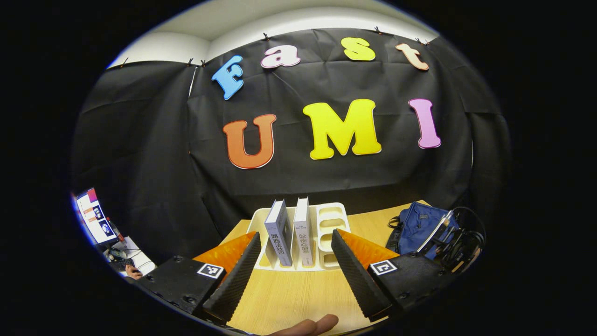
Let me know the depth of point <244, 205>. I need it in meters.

0.748 meters

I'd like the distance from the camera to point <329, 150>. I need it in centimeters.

63.1 centimeters

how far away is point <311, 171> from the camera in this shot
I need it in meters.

0.660 meters

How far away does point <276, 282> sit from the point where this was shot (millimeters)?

325 millimeters

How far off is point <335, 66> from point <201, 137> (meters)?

0.832 meters

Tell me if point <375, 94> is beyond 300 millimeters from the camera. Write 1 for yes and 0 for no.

1

